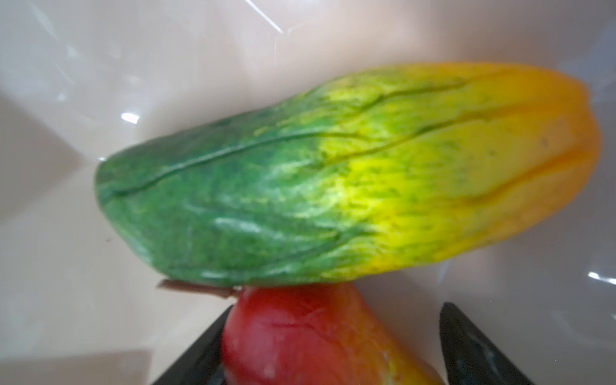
Question: How much distance separates the camera from the surface at [137, 173]?
Answer: About 7.5 cm.

Question: How much distance separates the camera from the surface at [431, 67]?
Answer: About 5.6 cm.

Question: How much distance separates the camera from the surface at [128, 18]?
Answer: About 7.0 cm.

